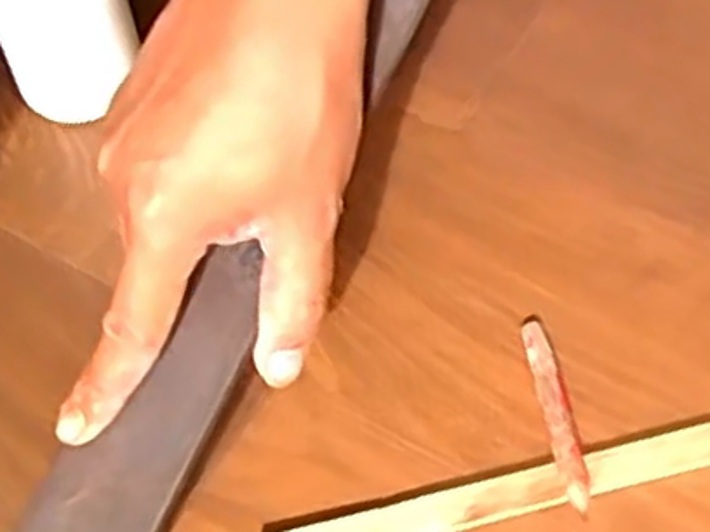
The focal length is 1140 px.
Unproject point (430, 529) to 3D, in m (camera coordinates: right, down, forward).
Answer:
(0.029, 0.100, 0.427)

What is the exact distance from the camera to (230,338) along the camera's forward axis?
39.8 centimetres

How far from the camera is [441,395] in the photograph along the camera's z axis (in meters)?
0.466

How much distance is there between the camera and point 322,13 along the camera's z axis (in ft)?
1.182

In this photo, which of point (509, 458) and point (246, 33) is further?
point (509, 458)

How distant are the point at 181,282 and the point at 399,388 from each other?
12.4 centimetres

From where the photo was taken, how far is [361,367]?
1.551 feet

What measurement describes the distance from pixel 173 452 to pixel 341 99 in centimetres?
13.3

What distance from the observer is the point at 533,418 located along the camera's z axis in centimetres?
45.6

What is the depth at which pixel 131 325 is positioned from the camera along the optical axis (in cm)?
38.1

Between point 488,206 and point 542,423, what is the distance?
0.114 meters

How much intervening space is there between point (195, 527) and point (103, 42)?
9.03 inches

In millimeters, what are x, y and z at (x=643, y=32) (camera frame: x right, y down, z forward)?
(142, -114, 575)

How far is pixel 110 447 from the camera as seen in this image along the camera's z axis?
0.396 m

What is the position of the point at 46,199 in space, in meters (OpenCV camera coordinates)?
(-0.143, -0.031, 0.530)

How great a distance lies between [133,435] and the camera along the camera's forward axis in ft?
1.298

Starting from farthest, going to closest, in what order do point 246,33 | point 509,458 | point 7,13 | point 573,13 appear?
point 573,13 → point 7,13 → point 509,458 → point 246,33

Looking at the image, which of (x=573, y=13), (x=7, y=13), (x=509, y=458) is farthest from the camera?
(x=573, y=13)

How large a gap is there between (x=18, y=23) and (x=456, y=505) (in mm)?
291

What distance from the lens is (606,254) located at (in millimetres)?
500

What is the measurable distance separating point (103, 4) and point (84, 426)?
0.213m

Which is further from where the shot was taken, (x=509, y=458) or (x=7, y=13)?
(x=7, y=13)
